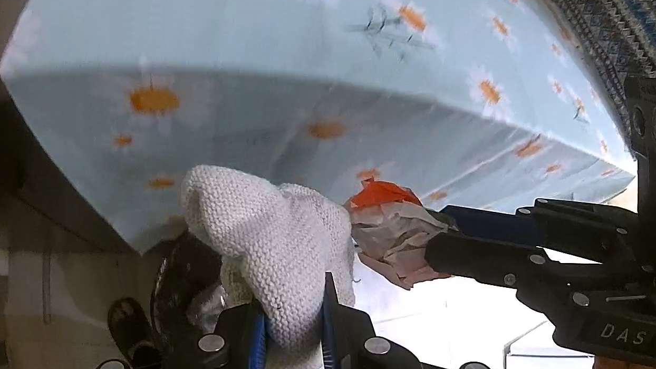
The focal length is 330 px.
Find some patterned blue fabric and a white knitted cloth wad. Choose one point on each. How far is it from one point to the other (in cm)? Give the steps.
Patterned blue fabric: pixel (296, 43), depth ≈ 14.8 cm
White knitted cloth wad: pixel (279, 239), depth ≈ 10.1 cm
Offset across the image ≈ 9.0 cm
Depth offset = 14.8 - 10.1 = 4.7 cm
Total distance = √(offset across the image² + depth offset²) = √(9.0² + 4.7²) = 10.2 cm
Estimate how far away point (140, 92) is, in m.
0.139
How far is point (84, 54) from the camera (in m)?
0.112
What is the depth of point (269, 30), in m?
0.145
